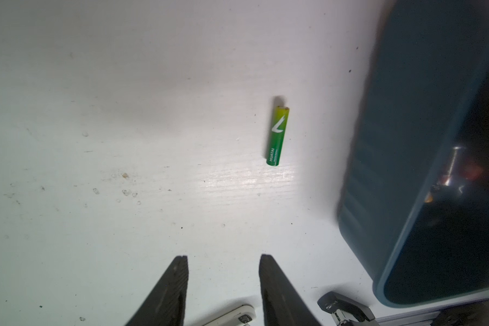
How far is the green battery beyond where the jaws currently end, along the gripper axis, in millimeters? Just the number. 65
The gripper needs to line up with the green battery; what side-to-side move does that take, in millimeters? 38 to the right
